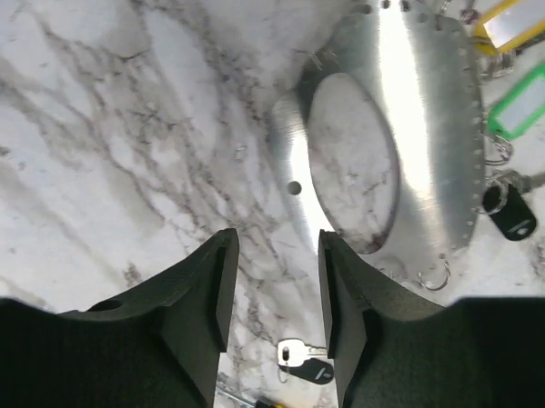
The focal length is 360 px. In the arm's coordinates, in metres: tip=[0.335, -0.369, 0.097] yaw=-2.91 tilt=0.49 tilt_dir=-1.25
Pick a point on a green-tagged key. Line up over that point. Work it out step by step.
Green-tagged key: pixel (532, 99)
Spot straight below the gripper: (289, 178)
Offset right in the image ≈ 0.137 m
Offset up in the image ≈ 0.048 m
Image right, in the arm's axes = (cos(yaw), sin(yaw)) = (cos(-2.91), sin(-2.91)) = (-0.973, -0.230)
Image up, in the arm's axes = (-sin(yaw), cos(yaw)) = (0.230, -0.973)
Move = offset right × image right + offset up × image up = 0.137 × (-0.973, -0.230) + 0.048 × (0.230, -0.973) = (-0.122, -0.078) m
Goal = tip + move = (0.335, -0.369) + (-0.122, -0.078) = (0.213, -0.447) m
Distance to move = √((-0.122)² + (-0.078)²) = 0.145 m
Lined up before moving (within 0.02 m)? 0.145 ≥ 0.02, so no
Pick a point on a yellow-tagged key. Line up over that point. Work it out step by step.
Yellow-tagged key: pixel (528, 8)
Spot straight below the gripper: (289, 178)
Offset right in the image ≈ 0.121 m
Offset up in the image ≈ 0.093 m
Image right, in the arm's axes = (cos(yaw), sin(yaw)) = (cos(-2.91), sin(-2.91)) = (-0.973, -0.230)
Image up, in the arm's axes = (-sin(yaw), cos(yaw)) = (0.230, -0.973)
Move = offset right × image right + offset up × image up = 0.121 × (-0.973, -0.230) + 0.093 × (0.230, -0.973) = (-0.096, -0.118) m
Goal = tip + move = (0.335, -0.369) + (-0.096, -0.118) = (0.239, -0.487) m
Distance to move = √((-0.096)² + (-0.118)²) = 0.152 m
Lined up before moving (within 0.02 m)? 0.152 ≥ 0.02, so no
